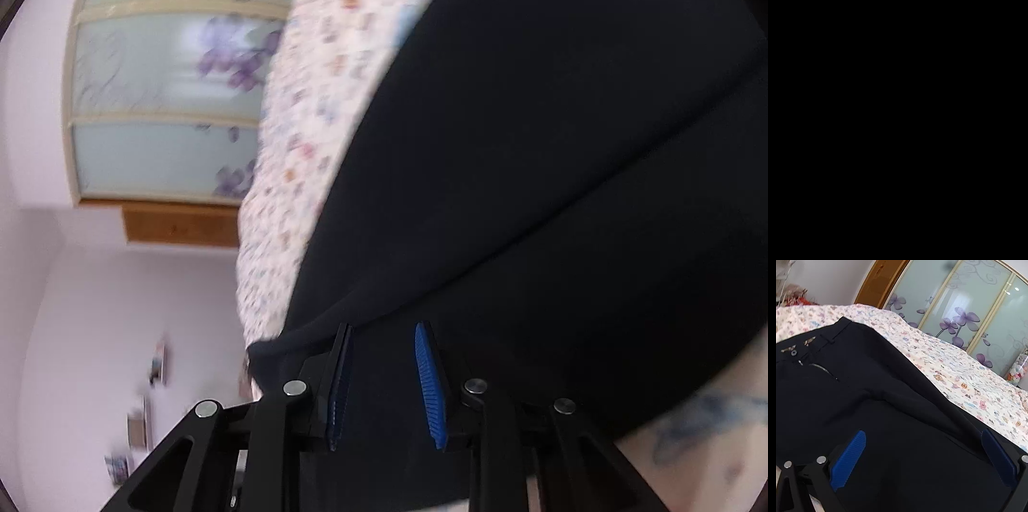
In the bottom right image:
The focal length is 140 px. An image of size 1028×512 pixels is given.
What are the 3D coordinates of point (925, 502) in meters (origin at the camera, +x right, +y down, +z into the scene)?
(0.021, 0.138, 0.121)

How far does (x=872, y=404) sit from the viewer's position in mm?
233

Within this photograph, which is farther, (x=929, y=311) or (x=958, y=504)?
(x=929, y=311)

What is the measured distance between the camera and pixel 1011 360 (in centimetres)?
177.3

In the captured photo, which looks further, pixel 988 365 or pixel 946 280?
pixel 988 365

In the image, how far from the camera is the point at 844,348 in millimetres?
345

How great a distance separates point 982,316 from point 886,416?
222.5 centimetres

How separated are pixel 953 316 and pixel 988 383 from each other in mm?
1485

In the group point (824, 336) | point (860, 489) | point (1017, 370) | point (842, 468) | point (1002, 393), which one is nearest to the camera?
point (842, 468)

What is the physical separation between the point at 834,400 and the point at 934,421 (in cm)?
17.6

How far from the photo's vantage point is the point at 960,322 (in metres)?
1.86

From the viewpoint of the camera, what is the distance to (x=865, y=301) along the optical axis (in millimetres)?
2585

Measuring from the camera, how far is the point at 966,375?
0.69 meters

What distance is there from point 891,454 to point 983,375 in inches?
41.08

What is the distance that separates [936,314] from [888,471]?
87.47 inches

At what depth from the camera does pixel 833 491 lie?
4.4cm

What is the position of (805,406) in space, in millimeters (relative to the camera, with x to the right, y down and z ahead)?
(-136, 26, 161)

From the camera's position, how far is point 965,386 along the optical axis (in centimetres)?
49.5

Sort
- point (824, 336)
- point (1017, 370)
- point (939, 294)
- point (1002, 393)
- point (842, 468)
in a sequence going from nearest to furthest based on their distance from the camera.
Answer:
point (842, 468) < point (824, 336) < point (1002, 393) < point (1017, 370) < point (939, 294)

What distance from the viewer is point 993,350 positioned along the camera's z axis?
1.83 meters

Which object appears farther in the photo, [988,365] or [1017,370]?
[988,365]

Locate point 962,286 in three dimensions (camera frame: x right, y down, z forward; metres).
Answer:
(0.845, -1.563, 1.613)

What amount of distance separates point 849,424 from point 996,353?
7.705 feet
